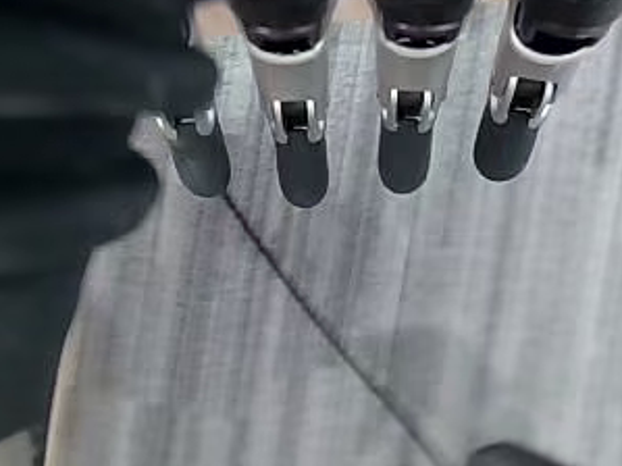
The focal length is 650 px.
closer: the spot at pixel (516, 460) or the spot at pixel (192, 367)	The spot at pixel (516, 460).
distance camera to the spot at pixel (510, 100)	0.16m.
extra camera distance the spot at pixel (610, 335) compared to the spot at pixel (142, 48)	0.50m.
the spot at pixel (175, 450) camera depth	0.62m.
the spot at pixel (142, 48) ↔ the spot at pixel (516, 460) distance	0.56m.
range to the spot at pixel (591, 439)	0.56m.
